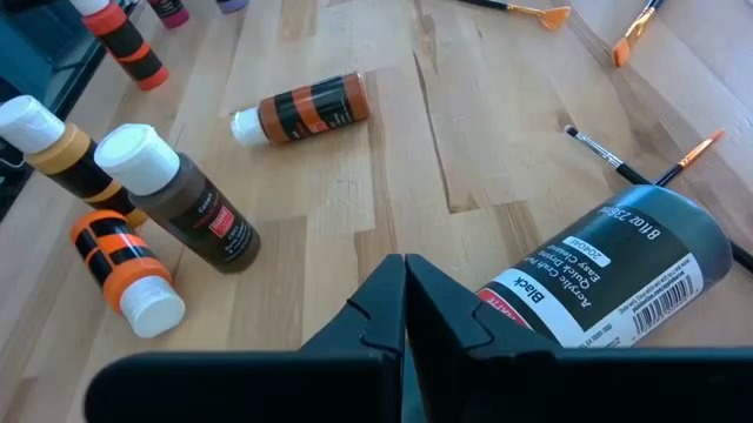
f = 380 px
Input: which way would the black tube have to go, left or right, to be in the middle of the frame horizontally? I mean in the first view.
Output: left
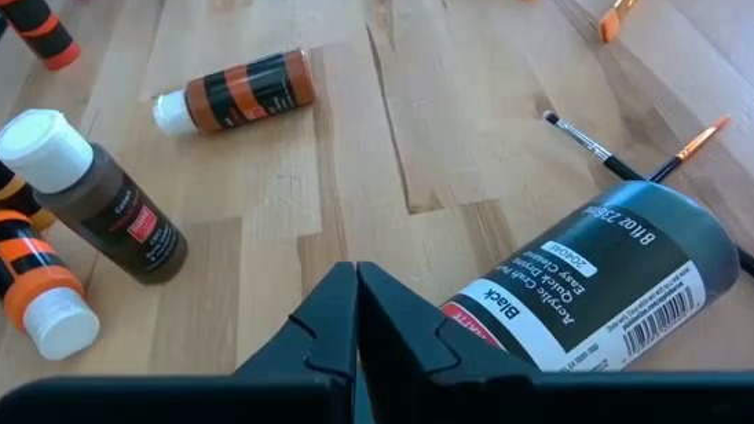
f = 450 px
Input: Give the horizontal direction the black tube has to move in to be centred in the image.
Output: left
